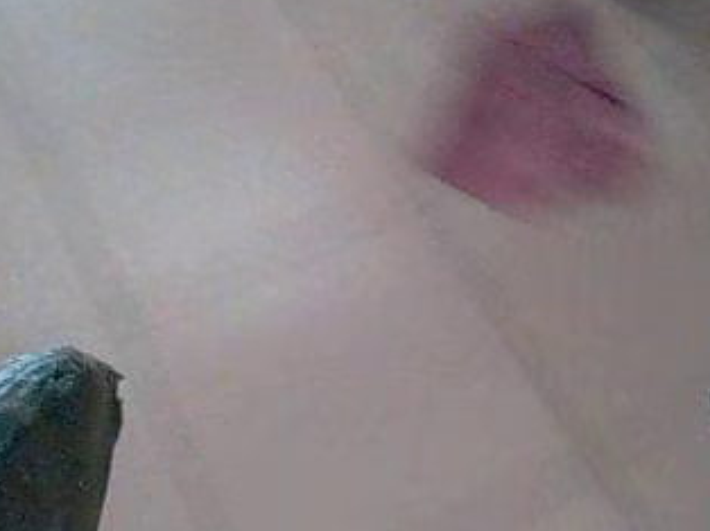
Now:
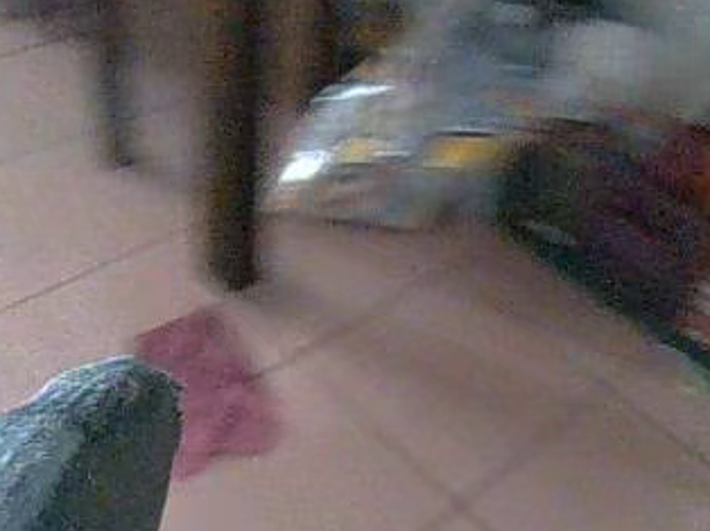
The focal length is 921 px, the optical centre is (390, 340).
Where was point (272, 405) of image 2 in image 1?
[638, 135]
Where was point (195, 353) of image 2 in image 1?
[551, 59]
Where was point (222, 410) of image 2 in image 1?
[580, 139]
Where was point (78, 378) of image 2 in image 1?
on the gripper
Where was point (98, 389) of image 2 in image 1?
on the gripper
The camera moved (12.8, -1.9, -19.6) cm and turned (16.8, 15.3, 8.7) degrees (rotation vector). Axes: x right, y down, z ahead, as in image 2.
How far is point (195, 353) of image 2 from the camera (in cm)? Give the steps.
Match in image 1: (551, 59)
Lens distortion: small
Without the rotation = (551, 59) rotated by (-16.8, -15.3, -8.7) degrees = (279, 337)
Disparity in x = 279 - 195 = 84 px
Pixels from centre = 279 - 390 = -111 px
Depth = (focal length * move right - pixels from centre * move ahead) / disparity = (921 * 12.8 - (-111) * (-19.6)) / 84 = (11788.8 - 2175.6) / 84 = 9613.2 / 84 = 114.4 cm
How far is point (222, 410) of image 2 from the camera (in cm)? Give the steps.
Match in image 1: (580, 139)
Lens distortion: small
Without the rotation = (580, 139) rotated by (-16.8, -15.3, -8.7) degrees = (318, 407)
Disparity in x = 318 - 222 = 96 px
Pixels from centre = 318 - 390 = -72 px
Depth = (focal length * move right - pixels from centre * move ahead) / disparity = (921 * 12.8 - (-72) * (-19.6)) / 96 = (11788.8 - 1411.2) / 96 = 10377.6 / 96 = 108.1 cm
